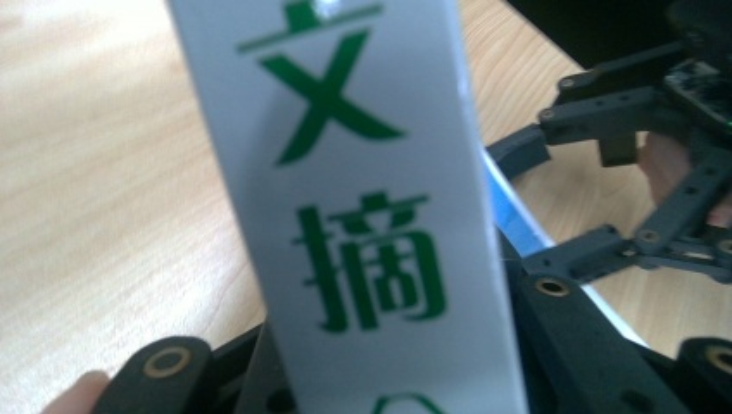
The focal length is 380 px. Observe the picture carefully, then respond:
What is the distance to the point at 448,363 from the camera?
45 mm

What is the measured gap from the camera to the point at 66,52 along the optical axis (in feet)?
0.550

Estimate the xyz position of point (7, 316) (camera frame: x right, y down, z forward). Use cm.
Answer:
(-11.6, 3.6, 12.1)

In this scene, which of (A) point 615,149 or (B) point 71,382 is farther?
(A) point 615,149

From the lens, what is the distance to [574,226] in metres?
0.235

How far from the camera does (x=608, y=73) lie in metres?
0.185

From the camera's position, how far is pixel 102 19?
0.182 m

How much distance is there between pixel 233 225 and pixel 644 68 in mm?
206

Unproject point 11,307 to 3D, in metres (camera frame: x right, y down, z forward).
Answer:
(-0.117, 0.033, 0.122)

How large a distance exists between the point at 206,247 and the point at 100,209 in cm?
4.2

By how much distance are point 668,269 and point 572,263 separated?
159mm

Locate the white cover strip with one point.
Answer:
[363,214]

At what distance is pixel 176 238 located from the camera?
0.489ft

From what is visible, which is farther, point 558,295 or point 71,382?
point 71,382

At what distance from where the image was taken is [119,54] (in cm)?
17.7

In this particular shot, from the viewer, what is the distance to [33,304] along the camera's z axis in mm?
124

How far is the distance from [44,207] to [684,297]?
34.4cm

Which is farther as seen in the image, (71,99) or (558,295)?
(71,99)
